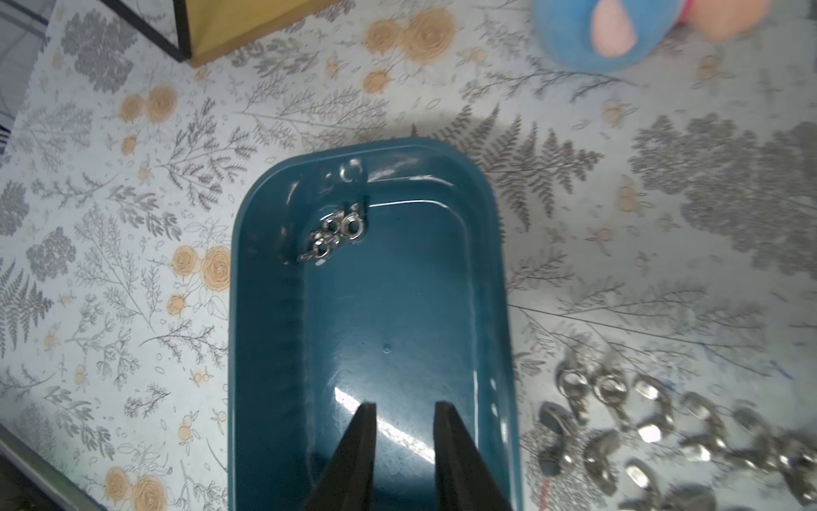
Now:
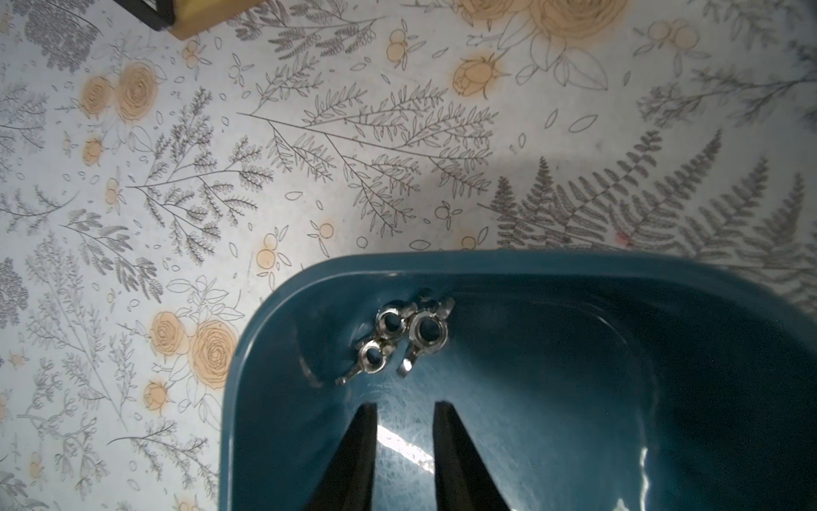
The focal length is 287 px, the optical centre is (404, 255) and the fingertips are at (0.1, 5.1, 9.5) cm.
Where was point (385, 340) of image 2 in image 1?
[327, 238]
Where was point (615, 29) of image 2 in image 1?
[447, 53]
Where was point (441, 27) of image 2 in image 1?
[356, 55]
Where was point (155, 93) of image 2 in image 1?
[176, 103]
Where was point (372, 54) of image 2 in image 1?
[317, 72]
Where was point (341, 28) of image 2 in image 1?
[298, 57]
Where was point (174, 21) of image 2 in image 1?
[190, 56]
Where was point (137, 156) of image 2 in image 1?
[162, 145]
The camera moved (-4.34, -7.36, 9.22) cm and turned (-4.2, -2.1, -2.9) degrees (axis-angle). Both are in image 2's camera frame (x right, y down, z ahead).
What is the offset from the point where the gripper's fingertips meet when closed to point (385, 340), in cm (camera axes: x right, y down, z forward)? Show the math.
Same point in image 1: (327, 238)
Lens distortion: small
Without the rotation = (327, 238) rotated by (4.2, 2.1, 2.9) degrees = (339, 213)
Disparity in y = 213 − 340 = -127 px
Pixels from centre = 213 − 255 = -42 px
Depth = (focal length × move down − pixels from centre × move ahead) / disparity = (287 × (-7.36) − (-42) × 9.22) / (-127) = (-2112.32 − (-387.24)) / (-127) = -1725.08 / (-127) = 13.6 cm
Right of the camera ≈ -0.9 cm
Down from the camera ≈ 3.7 cm
Offset = (right, down, depth) − fingertips = (-0.9, 3.7, 13.6) − (0.1, 5.1, 9.5) = (-1.0, -1.4, 4.1) cm
Would closing now pinch that exact spot? no
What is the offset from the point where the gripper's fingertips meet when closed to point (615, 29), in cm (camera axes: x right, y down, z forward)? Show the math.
Same point in image 1: (447, 53)
Lens distortion: small
Without the rotation = (447, 53) rotated by (4.2, 2.1, 2.9) degrees = (472, 21)
Disparity in x = 472 − 615 = -143 px
Pixels from centre = 472 − 404 = 68 px
Depth = (focal length × move right − pixels from centre × move ahead) / disparity = (287 × (-4.34) − 68 × 9.22) / (-143) = (-1245.58 − 626.96) / (-143) = -1872.54 / (-143) = 13.1 cm
Right of the camera ≈ 9.7 cm
Down from the camera ≈ -9.6 cm
Offset = (right, down, depth) − fingertips = (9.7, -9.6, 13.1) − (0.1, 5.1, 9.5) = (9.6, -14.7, 3.6) cm
Would closing now pinch that exact spot? no
